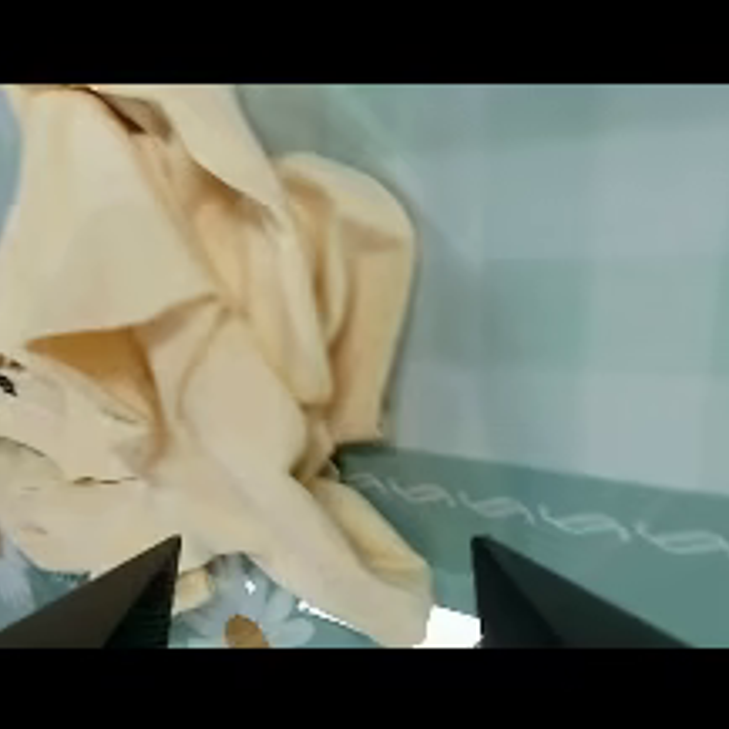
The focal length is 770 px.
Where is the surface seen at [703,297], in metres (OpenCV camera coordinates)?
(0.100, -0.020, 0.235)

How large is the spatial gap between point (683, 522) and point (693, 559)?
1.3 centimetres

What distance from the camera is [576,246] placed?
0.257 meters

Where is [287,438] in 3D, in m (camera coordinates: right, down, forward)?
(-0.030, 0.029, 0.294)

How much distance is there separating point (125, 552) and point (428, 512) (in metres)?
0.152

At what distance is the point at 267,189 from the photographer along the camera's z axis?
11.42 inches

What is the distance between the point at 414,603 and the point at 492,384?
92mm

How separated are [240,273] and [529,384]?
0.120m

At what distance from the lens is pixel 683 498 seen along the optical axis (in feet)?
0.821

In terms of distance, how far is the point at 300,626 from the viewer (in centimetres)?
38.4

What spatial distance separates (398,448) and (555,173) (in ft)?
0.419

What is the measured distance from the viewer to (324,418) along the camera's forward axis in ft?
1.061

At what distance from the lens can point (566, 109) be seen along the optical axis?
25.2 centimetres

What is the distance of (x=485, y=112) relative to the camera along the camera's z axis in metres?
0.269

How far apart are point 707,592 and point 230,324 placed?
19.3 centimetres

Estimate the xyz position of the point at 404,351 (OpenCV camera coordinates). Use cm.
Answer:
(1.6, -0.5, 31.1)

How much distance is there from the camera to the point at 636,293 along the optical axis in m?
0.247

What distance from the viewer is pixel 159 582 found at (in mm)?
169
